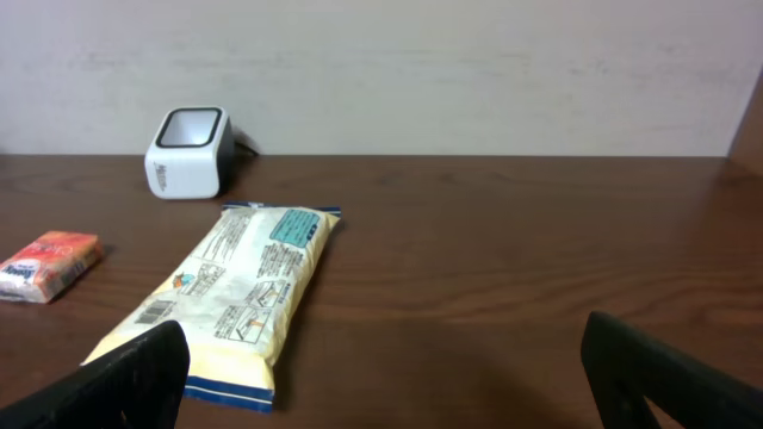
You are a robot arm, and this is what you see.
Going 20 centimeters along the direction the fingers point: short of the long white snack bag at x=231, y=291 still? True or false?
false
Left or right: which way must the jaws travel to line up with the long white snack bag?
left
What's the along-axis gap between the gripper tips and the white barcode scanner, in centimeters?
37.8
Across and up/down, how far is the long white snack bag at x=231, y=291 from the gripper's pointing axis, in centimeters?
11.3 left and 10.6 down
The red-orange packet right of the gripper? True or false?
false
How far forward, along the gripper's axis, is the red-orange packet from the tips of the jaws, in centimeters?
20.4
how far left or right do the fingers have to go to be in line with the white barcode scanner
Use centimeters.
23.1 left
